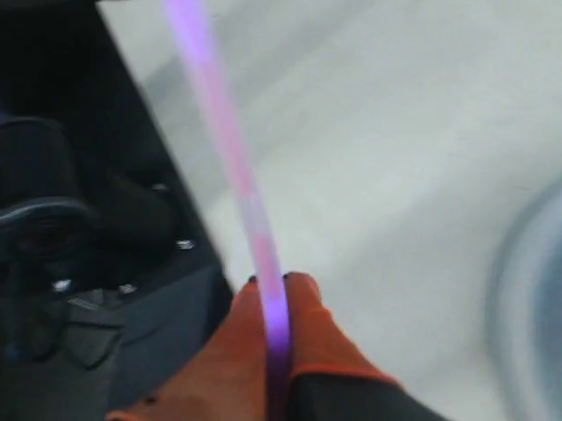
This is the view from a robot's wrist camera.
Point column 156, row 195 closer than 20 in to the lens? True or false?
true

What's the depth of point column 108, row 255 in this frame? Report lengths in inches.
It's about 14.9 in away.

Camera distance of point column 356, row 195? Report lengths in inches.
Somewhere near 14.6 in.

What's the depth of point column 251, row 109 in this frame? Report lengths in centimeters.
The depth is 46.0 cm.

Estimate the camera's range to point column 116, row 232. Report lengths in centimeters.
35.7 cm.

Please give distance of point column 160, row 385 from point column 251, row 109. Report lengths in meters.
Around 0.279 m.

